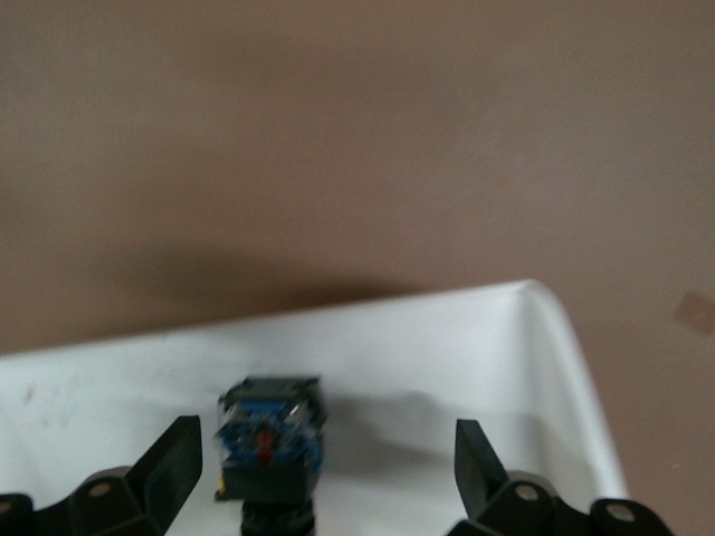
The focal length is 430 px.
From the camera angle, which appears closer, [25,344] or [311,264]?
[311,264]

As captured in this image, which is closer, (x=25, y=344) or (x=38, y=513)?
(x=38, y=513)

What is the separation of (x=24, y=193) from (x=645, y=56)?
465 mm

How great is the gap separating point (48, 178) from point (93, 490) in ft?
1.026

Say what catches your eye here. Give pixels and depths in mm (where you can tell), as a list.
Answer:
- button (268,448): 219 mm
- drawer floor (446,335)

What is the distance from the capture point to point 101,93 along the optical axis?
320 mm

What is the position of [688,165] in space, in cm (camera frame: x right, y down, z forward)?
(22.7, -7.2, 29.6)

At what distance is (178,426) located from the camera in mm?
138

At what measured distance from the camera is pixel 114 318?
1.111 feet

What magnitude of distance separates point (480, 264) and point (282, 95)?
189mm

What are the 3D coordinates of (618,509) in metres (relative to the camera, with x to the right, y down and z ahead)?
(0.057, 0.053, 0.095)

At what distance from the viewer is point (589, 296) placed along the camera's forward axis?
0.311 metres

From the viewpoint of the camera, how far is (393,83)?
0.305m

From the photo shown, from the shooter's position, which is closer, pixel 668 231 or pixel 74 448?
pixel 74 448

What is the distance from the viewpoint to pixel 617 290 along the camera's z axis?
30.9 cm

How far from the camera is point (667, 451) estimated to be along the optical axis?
0.319 m

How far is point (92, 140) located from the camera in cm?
32.5

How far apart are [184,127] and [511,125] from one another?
236 mm
